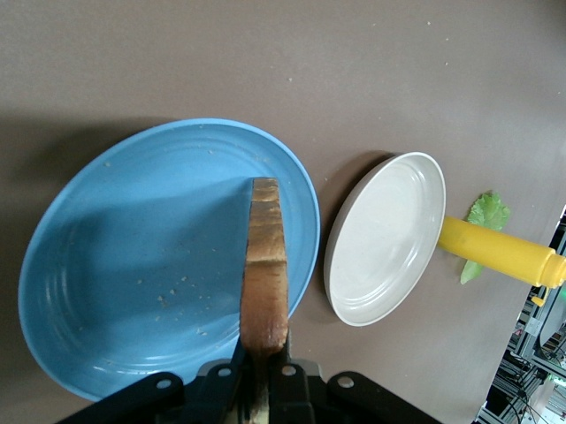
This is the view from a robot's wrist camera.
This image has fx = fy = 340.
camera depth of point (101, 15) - 6.7 in.
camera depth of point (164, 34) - 7.5 in.
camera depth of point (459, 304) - 26.3 in.
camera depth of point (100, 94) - 7.1 in.
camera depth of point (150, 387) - 4.2 in.
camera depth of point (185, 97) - 8.2 in.
